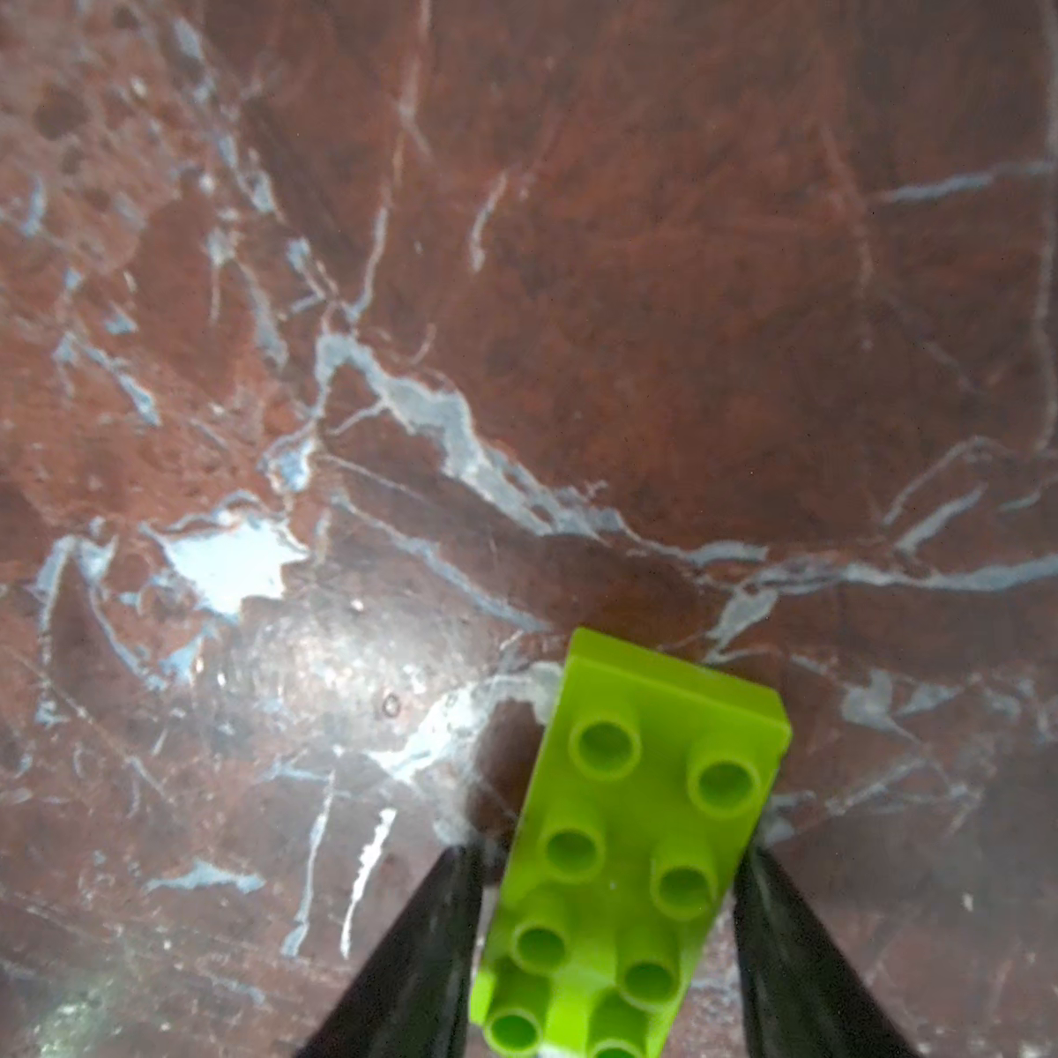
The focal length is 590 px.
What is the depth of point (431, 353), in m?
0.080
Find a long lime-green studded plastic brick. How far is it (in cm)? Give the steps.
Position in the image: (659, 773)
Endpoints: (517, 833), (724, 895)
Size in the image = √((724 - 517)² + (895 - 833)²) = 216 px
Physical size ≈ 3.0 cm
Distance from the camera = focal length · physical size / size in the image = 590 · 3.0 / 216 = 8.2 cm
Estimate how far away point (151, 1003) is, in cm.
11.4
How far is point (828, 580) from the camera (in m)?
0.084
